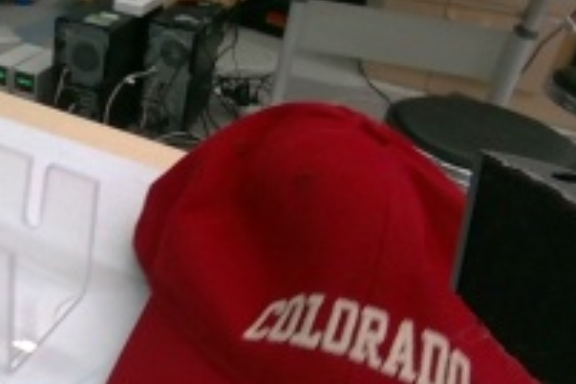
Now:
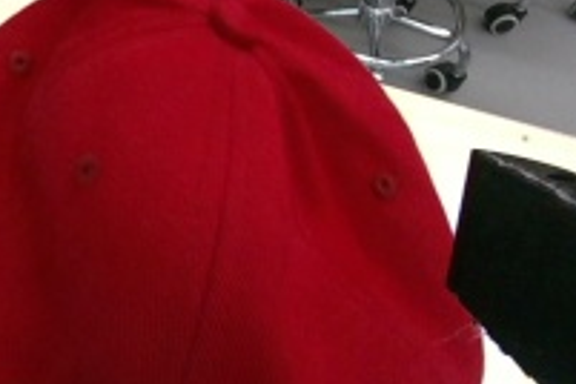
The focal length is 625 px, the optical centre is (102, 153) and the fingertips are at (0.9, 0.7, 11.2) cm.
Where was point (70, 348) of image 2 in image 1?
[298, 264]
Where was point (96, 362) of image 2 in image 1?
[318, 265]
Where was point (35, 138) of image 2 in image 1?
[262, 174]
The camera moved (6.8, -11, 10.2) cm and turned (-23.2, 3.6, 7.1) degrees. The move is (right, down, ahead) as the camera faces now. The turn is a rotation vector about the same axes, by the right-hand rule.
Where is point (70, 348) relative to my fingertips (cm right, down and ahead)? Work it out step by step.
Same point in image 1: (298, 264)
Lens distortion: small
Corrected for the turn = (298, 264) rotated by (23.2, -3.6, -7.1) degrees = (255, -15)
Disparity in y = -15 - 348 = -363 px
Pixels from centre = -15 - 153 = -168 px
Depth = (focal length · move down - pixels from centre · move ahead) / disparity = (625 · (-11) - (-168) · 10.2) / (-363) = (-6875 - (-1713.6)) / (-363) = -5161.4 / (-363) = 14.2 cm
Right of the camera = (x - centre x) · depth / focal length = (70 - 102) · 14.2 / 625 = -0.7 cm
Down from the camera = (y - centre y) · depth / focal length = (348 - 153) · 14.2 / 625 = 4.4 cm
Offset = (right, down, depth) - fingertips = (-0.7, 4.4, 14.2) - (0.9, 0.7, 11.2) = (-1.6, 3.7, 3.0) cm
If I closed now, would that point be between the fingertips? no
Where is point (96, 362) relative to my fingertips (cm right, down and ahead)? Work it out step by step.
Same point in image 1: (318, 265)
Lens distortion: small
Corrected for the turn = (318, 265) rotated by (23.2, -3.6, -7.1) degrees = (274, -16)
Disparity in y = -16 - 362 = -378 px
Pixels from centre = -16 - 153 = -169 px
Depth = (focal length · move down - pixels from centre · move ahead) / disparity = (625 · (-11) - (-169) · 10.2) / (-378) = (-6875 - (-1723.8)) / (-378) = -5151.2 / (-378) = 13.6 cm
Right of the camera = (x - centre x) · depth / focal length = (96 - 102) · 13.6 / 625 = -0.1 cm
Down from the camera = (y - centre y) · depth / focal length = (362 - 153) · 13.6 / 625 = 4.5 cm
Offset = (right, down, depth) - fingertips = (-0.1, 4.5, 13.6) - (0.9, 0.7, 11.2) = (-1.0, 3.8, 2.4) cm
If I closed now, would that point be between the fingertips? no
